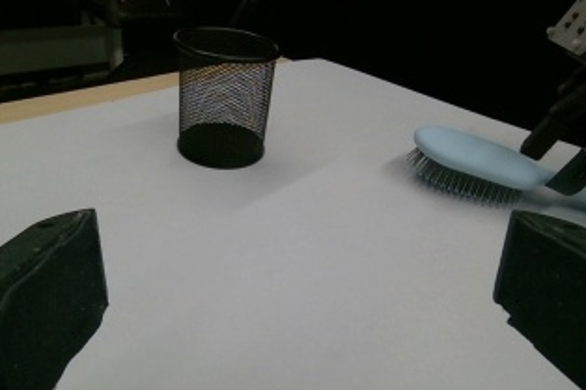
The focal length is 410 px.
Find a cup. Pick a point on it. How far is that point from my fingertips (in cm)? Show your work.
Where the fingertips would meet: pixel (310, 231), depth ~ 11.2 cm
Cup: pixel (226, 144), depth ~ 34.9 cm
Ahead = object depth - fingertip depth = 34.9 - 11.2 = 23.7 cm
Right of the fingertips ~ -5.1 cm
Down from the fingertips ~ -7.0 cm
Distance = sqrt(ahead**2 + right**2 + down**2) = sqrt(23.7**2 + (-5.1)**2 + (-7.0)**2) = 25.2 cm
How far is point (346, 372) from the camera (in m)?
0.21
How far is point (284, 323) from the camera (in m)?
0.23
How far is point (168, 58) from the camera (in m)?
1.26
